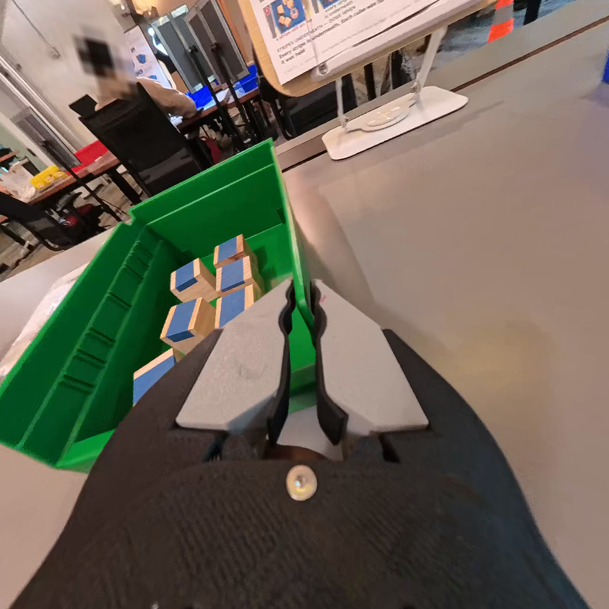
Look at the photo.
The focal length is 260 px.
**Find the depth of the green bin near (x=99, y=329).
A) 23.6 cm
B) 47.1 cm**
A

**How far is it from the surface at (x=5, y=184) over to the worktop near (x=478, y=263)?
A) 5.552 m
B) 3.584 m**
B

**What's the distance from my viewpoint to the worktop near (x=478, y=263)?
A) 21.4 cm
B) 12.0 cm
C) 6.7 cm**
A

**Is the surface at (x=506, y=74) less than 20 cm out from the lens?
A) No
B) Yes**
A

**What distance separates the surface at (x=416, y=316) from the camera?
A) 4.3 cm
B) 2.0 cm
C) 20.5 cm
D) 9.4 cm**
C

